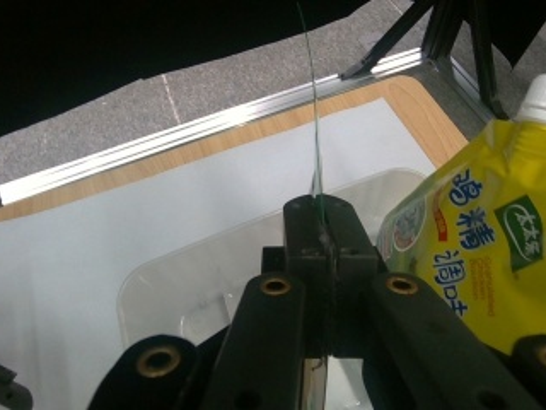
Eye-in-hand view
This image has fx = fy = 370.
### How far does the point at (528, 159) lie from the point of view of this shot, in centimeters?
about 17 cm

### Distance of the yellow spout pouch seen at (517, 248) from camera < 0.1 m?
no

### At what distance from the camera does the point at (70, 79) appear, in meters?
about 1.12 m

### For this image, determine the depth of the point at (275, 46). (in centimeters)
about 145 cm

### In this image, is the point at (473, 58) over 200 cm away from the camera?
no

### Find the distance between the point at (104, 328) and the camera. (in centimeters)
about 33 cm

